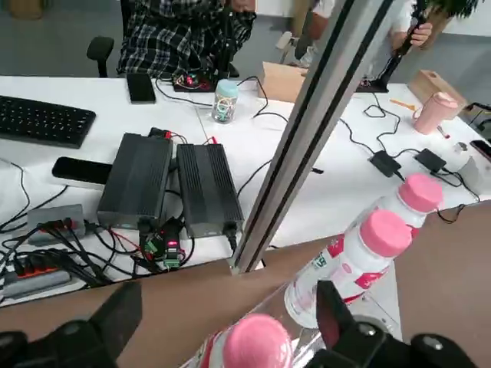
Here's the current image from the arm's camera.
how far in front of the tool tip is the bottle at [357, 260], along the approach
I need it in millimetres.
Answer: 113 millimetres
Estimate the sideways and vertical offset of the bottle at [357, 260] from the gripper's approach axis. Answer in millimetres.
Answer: right: 107 millimetres; down: 29 millimetres
